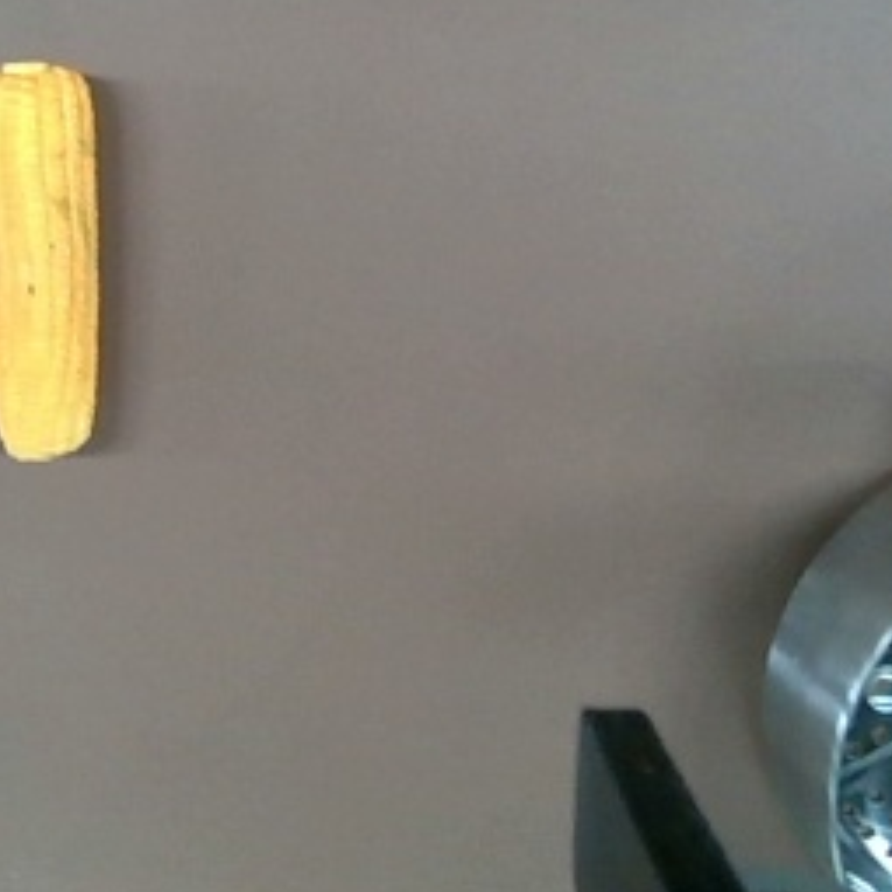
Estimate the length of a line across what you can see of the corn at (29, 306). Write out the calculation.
True size ≈ 15.5 cm
Endpoints: (29, 64), (29, 459)
Apparent size = 459 - 64 = 395 px
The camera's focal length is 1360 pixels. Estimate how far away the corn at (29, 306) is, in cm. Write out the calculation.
Depth = focal length * true size / apparent size = 1360 * 15.5 / 395 = 53.4 cm
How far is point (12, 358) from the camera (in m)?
0.525
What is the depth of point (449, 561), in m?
0.574
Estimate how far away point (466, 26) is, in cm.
54.2
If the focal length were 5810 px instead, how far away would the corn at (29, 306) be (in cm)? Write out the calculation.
Depth = focal length * true size / apparent size = 5810 * 15.5 / 395 = 228.0 cm
